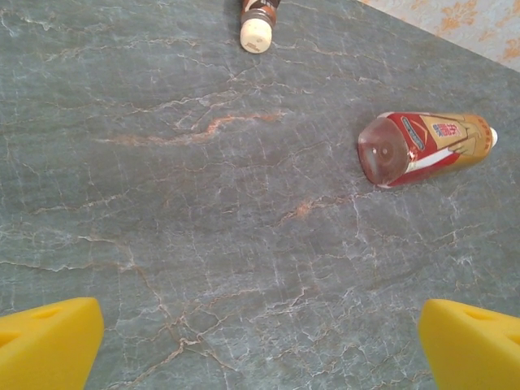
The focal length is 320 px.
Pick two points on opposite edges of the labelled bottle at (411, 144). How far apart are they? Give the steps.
Actual size ≈ 14.9 cm
Opposite edges: (359, 156), (490, 127)
Apparent size = √((490 - 359)² + (156 - 127)²) = 134 px
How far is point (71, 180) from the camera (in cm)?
23.4
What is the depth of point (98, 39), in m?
0.283
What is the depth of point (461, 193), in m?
0.394
